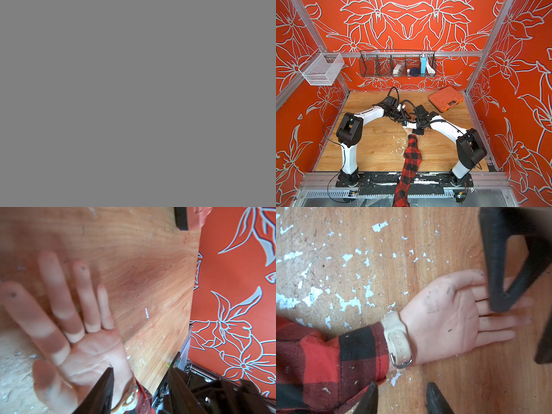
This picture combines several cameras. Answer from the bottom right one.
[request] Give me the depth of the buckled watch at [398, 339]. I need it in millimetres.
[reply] Around 138 mm.
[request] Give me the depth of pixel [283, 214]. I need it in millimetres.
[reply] Around 155 mm.
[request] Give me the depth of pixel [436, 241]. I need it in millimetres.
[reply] Around 195 mm.
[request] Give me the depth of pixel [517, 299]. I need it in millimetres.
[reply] Around 127 mm.
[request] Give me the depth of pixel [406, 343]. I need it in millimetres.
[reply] Around 138 mm.
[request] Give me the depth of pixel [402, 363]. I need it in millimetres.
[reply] Around 137 mm.
